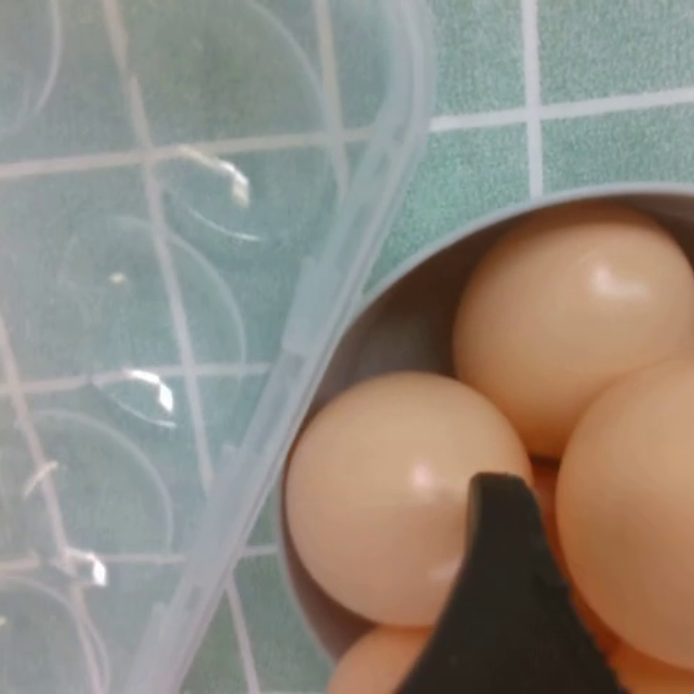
### Is the topmost egg at (x=584, y=297) narrower than a width of 3 cm? True or false?
False

### Right or left: which way would the topmost egg at (x=584, y=297) need to move to be horizontally centred in the frame?
Left

